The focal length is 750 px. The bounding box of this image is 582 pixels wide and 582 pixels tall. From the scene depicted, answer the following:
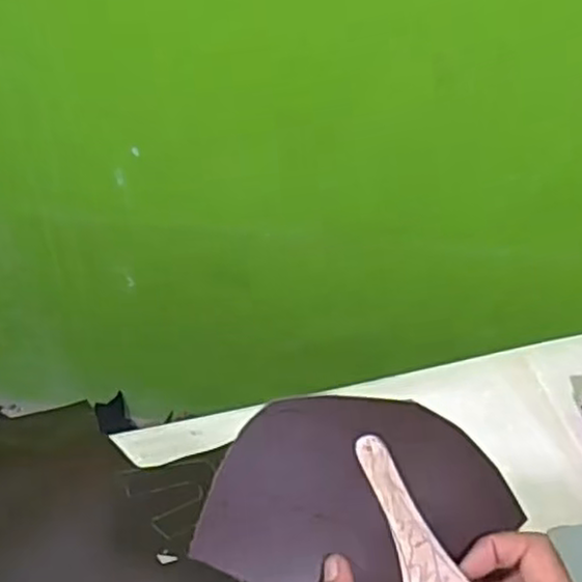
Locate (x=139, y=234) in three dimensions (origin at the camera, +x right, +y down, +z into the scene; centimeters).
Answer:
(-25.6, -9.3, 126.0)

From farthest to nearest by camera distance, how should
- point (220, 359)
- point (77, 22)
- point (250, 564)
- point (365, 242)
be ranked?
1. point (220, 359)
2. point (365, 242)
3. point (77, 22)
4. point (250, 564)

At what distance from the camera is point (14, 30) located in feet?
3.218

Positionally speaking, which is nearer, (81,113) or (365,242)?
(81,113)

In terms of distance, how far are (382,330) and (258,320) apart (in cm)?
22.4

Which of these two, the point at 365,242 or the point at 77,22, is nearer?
the point at 77,22

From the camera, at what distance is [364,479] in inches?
16.53

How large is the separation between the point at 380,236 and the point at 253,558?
85.2cm

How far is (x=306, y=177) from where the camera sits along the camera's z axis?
44.95 inches

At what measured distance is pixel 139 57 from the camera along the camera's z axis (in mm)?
1020

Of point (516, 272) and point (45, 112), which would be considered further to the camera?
point (516, 272)

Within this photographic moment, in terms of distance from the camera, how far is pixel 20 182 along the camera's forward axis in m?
1.172

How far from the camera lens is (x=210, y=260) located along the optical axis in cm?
129.7

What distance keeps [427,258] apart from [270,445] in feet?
2.878

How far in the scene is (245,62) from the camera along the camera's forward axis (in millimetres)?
1046

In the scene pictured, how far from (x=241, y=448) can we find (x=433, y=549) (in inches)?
4.88

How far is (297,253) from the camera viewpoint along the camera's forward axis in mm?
1257

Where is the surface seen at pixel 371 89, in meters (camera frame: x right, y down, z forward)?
(0.104, -0.265, 1.058)

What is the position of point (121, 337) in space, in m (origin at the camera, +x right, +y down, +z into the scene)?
(-0.338, 0.093, 1.471)

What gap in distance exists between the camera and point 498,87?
3.320 feet

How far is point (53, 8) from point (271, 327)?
66.4 centimetres

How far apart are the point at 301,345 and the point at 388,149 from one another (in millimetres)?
464

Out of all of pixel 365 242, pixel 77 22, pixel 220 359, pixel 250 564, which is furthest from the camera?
pixel 220 359
